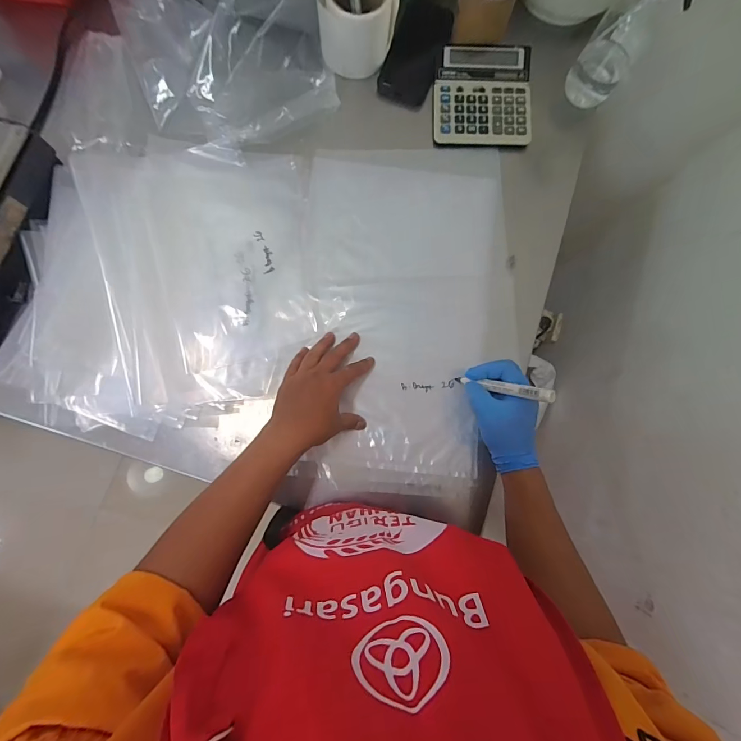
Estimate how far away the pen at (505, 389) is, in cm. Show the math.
Edge pixels: (455, 378), (555, 398)
Physical span across the view ≈ 12.9 cm
Apparent span = √((555 − 455)² + (398 − 378)²) = 102 px
Focal length ≈ 370 px
Distance from the camera = focal length × physical span ÷ apparent span = 370 × 12.9 ÷ 102 = 46.8 cm
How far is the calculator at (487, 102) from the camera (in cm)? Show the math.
Edge pixels: (480, 44), (480, 146)
Physical span across the view ≈ 15.9 cm
Apparent span = 146 − 44 = 102 px
Distance from the camera = focal length × physical span ÷ apparent span = 370 × 15.9 ÷ 102 = 57.7 cm
